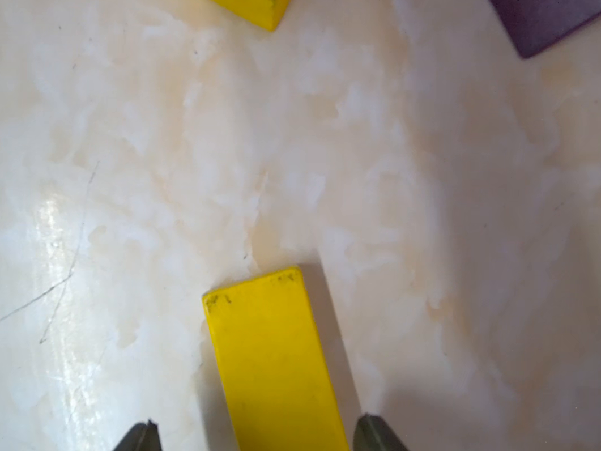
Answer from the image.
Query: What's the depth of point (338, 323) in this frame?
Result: 12.3 cm
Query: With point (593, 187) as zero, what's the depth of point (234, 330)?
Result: -3.1 cm
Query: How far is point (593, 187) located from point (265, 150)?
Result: 10.8 cm
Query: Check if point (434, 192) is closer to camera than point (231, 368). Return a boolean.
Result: false
